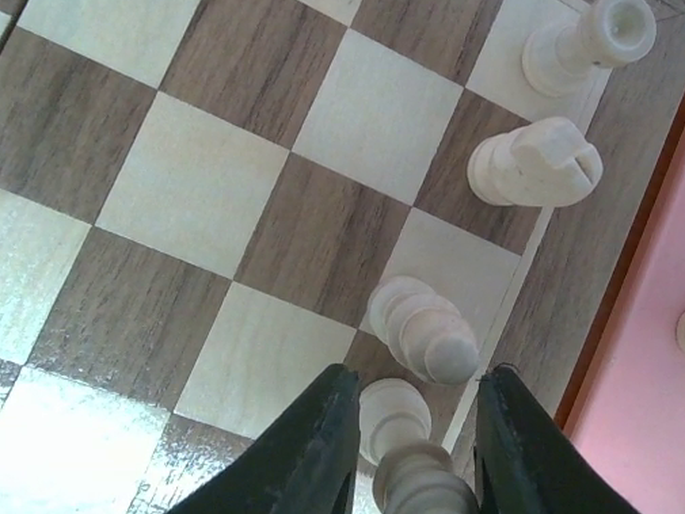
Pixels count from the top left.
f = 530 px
To face the board near <247, 87> head-on, the hand should translate 0.038 m to the left and 0.046 m up.
Measured against the claw, the pink tray near <657, 421> lies right.
For the arm to point straight at the pink tray near <657, 421>, its up/down shift in the gripper's own frame is 0.059 m down.
